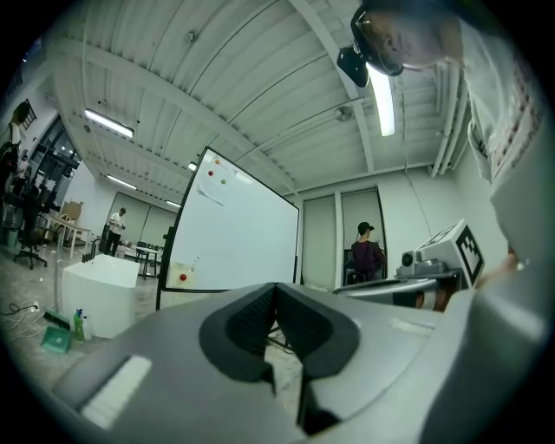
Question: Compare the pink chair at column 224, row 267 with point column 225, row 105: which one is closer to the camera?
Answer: There isn't a pink chair in this view.

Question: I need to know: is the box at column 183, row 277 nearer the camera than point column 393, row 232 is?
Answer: yes

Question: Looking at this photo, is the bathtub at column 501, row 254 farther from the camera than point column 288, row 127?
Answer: I can't see the bathtub here.

